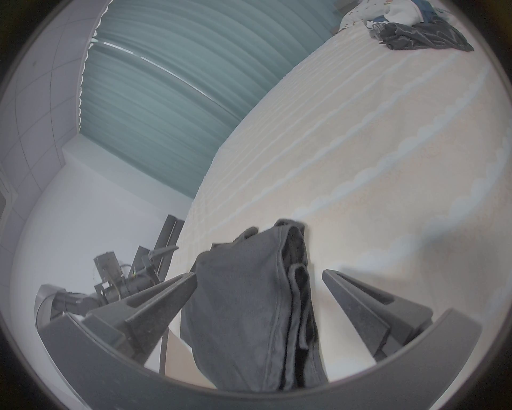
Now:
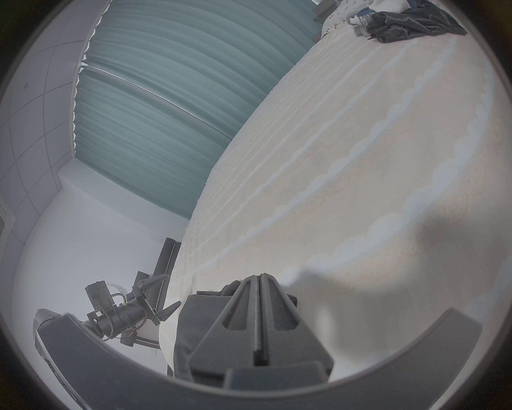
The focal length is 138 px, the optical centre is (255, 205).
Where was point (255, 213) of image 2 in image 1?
[270, 177]
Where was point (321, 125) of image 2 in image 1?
[328, 112]
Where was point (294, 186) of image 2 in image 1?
[303, 155]
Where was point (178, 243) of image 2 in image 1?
[180, 220]
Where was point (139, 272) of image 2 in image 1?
[140, 247]
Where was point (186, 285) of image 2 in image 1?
[194, 249]
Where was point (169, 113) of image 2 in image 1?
[180, 90]
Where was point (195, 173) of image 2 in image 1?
[201, 152]
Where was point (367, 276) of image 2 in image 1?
[353, 203]
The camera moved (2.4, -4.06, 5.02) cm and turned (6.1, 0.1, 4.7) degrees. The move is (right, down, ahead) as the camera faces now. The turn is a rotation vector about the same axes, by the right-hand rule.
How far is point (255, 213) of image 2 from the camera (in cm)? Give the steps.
Match in image 1: (270, 177)
Lens distortion: small
Without the rotation = (270, 177) rotated by (-6.1, -0.1, -4.7) degrees = (268, 191)
Disparity in y = 191 - 213 = -22 px
Pixels from centre = 191 - 205 = -14 px
Depth = (focal length * move down - pixels from centre * move ahead) / disparity = (138 * (-4.06) - (-14) * 5.02) / (-22) = (-560.28 - (-70.28)) / (-22) = -490 / (-22) = 22.3 cm
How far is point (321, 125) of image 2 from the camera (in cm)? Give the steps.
Match in image 1: (328, 112)
Lens distortion: too large to triangulate
Depth by eye ~ 17.2 cm
